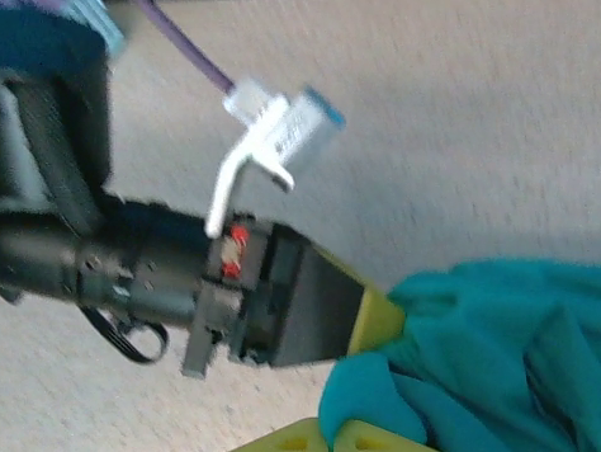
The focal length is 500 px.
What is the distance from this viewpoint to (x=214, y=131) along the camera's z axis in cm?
52.0

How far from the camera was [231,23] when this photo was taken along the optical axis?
608mm

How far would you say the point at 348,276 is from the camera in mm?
226

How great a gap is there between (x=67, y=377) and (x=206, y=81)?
0.336 m

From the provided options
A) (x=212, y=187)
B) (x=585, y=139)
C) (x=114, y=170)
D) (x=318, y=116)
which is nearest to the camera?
(x=318, y=116)

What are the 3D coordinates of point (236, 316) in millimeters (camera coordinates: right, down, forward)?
(-26, 37, 201)

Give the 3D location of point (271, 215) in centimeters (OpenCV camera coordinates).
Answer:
(-2.4, -0.9, 43.5)

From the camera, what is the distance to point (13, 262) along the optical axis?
0.707ft

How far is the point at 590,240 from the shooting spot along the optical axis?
0.319 m

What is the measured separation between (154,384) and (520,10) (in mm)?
450

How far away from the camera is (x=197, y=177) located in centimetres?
49.6

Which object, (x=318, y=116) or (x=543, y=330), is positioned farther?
(x=543, y=330)

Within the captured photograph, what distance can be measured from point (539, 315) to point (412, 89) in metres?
0.257

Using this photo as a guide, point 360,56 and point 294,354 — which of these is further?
point 360,56

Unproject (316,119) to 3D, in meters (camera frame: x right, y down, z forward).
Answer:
(0.007, -0.046, 0.220)

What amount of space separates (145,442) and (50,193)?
25.1 cm

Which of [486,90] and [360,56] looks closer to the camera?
[486,90]

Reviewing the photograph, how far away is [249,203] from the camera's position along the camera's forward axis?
17.80 inches

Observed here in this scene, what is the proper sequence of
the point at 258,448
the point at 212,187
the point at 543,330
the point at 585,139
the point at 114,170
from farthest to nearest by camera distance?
the point at 114,170 > the point at 212,187 > the point at 585,139 > the point at 543,330 > the point at 258,448

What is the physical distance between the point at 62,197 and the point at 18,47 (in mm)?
54

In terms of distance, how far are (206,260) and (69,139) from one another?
72 mm

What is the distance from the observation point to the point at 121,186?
1.753 ft

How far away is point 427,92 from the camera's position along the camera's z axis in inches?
17.23
